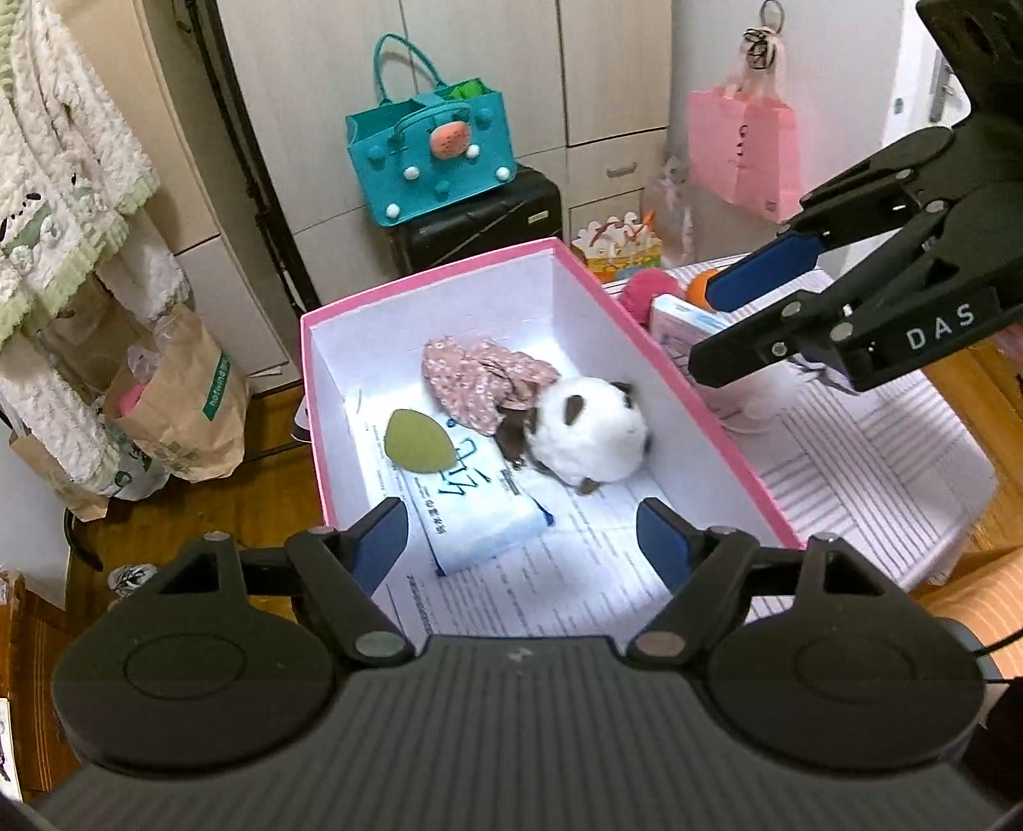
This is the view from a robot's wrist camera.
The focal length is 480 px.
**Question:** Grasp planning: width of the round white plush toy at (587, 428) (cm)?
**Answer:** Close to 7.4 centimetres.

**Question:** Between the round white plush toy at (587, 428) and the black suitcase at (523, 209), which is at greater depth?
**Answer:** The black suitcase lies farther out.

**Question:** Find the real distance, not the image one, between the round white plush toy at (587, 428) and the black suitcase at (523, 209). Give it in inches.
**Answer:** Estimated: 28.0 inches.

